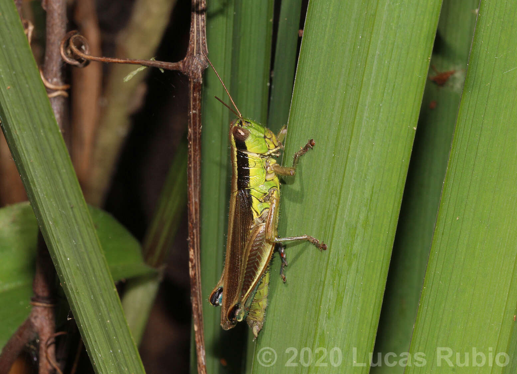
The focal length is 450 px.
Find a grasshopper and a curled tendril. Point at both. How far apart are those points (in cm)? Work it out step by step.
Grasshopper: at (253, 220), depth ~ 5.9 cm
Curled tendril: at (83, 56), depth ~ 5.1 cm
Difference across the image ~ 2.7 cm
Depth difference = 5.9 - 5.1 = 0.8 cm
Distance = sqrt(difference across the image**2 + depth difference**2) = sqrt(2.7**2 + 0.8**2) = 2.8 cm
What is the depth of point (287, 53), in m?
0.05
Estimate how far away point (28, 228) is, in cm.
6.1
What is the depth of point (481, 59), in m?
0.04
